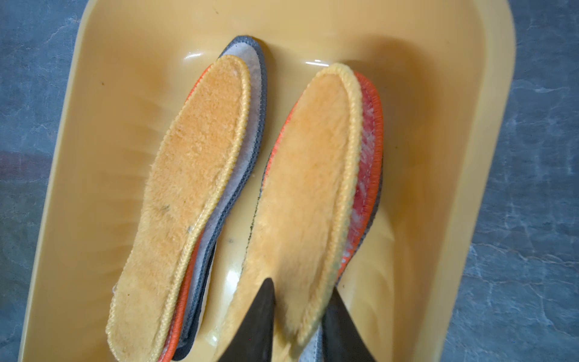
Which one is more distant from the lens: point (357, 114) or point (96, 89)?
point (96, 89)
Depth ordering question: point (57, 228) in front of point (534, 109) relative to the camera?
no
If you stretched a string from point (534, 109) straight to point (96, 89), how long would it be, in m? A rough figure will do.
~0.29 meters
What is the depth value of point (263, 239), in m? A rough figure will do.
~0.11 meters
